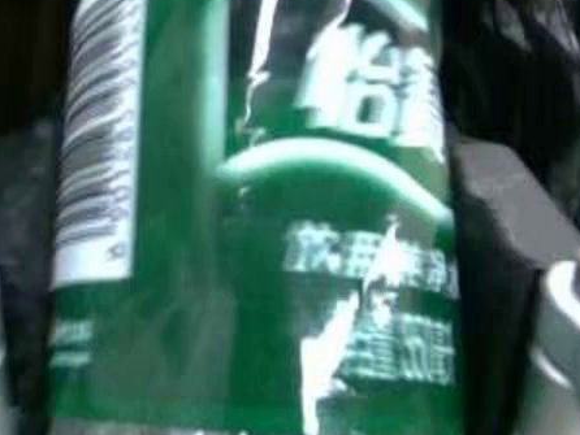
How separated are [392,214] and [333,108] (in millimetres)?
15

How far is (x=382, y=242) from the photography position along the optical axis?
101 mm

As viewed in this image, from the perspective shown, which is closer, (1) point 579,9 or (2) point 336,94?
(2) point 336,94

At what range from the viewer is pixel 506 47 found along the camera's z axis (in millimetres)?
171

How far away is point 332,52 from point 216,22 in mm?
19

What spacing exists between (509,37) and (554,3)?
1.2cm

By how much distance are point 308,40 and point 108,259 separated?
41 mm

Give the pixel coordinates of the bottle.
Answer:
(259, 188)

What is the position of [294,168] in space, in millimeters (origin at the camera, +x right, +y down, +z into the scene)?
(0, -6, 98)

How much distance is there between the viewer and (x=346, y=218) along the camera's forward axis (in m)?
0.10

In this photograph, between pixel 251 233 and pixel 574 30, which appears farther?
pixel 574 30

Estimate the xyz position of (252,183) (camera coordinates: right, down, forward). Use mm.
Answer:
(-6, -4, 97)

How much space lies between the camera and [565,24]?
166mm

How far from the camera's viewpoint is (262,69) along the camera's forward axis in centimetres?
10.1

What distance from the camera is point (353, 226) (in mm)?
100

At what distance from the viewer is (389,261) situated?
101mm

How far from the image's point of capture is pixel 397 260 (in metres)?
0.10
